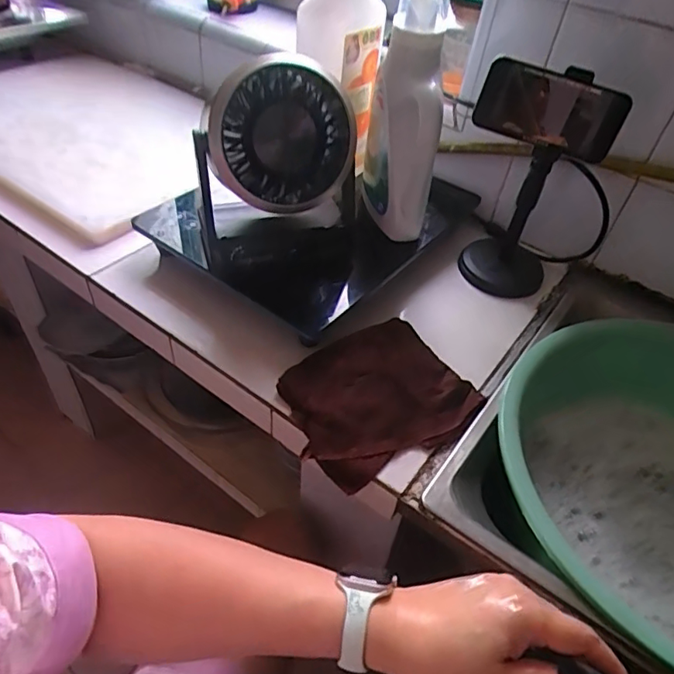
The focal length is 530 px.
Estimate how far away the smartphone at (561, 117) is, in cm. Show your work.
Edges: (482, 88), (619, 132)
True size across the line of sight ≈ 14.6 cm
Size in the image = √((619 − 482)² + (132 − 88)²) = 144 px
Distance from the camera = focal length × true size ÷ size in the image = 530 × 14.6 ÷ 144 = 53.7 cm
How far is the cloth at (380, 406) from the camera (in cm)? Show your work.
Edges: (301, 457), (454, 371)
True size across the line of sight ≈ 17.5 cm
Size in the image = √((454 − 301)² + (457 − 371)²) = 176 px
Distance from the camera = focal length × true size ÷ size in the image = 530 × 17.5 ÷ 176 = 52.7 cm
